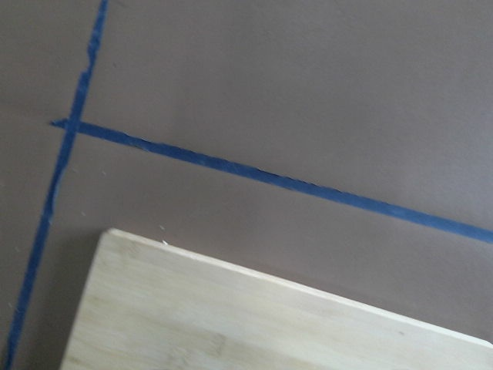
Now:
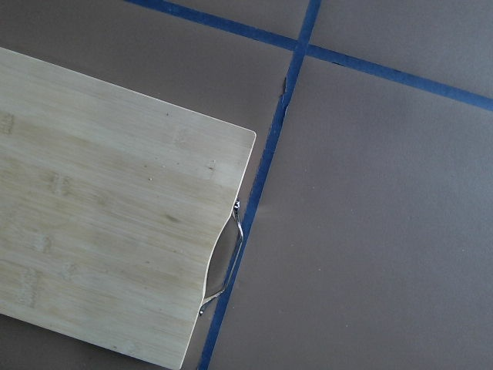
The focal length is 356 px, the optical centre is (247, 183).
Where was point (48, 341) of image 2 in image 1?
out of view
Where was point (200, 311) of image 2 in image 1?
out of view
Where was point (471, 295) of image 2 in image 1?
out of view
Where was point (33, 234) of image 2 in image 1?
out of view
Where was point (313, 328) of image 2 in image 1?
out of view
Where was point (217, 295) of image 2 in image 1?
out of view
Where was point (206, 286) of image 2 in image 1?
out of view
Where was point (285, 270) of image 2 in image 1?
out of view
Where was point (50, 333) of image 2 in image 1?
out of view
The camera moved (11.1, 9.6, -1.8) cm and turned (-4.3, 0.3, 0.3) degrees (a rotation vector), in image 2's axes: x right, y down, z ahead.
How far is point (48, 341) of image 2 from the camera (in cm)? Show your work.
In image 1: out of view, so can't triangulate
Estimated depth ≈ 35.0 cm
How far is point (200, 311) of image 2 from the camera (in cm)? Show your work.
In image 1: out of view, so can't triangulate
Estimated depth ≈ 34.3 cm
